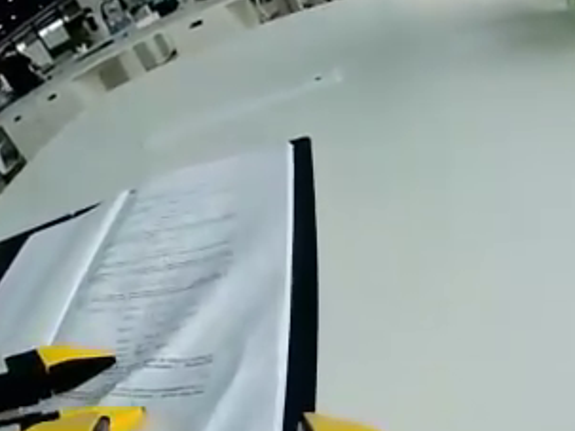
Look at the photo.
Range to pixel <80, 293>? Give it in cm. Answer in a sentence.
From the look of it, pixel <80, 293> is 29.3 cm from the camera.
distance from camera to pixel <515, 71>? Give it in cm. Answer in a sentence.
The estimated depth of pixel <515, 71> from the camera is 37.1 cm.
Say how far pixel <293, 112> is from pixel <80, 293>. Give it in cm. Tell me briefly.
Pixel <293, 112> and pixel <80, 293> sit about 29.8 cm from each other.
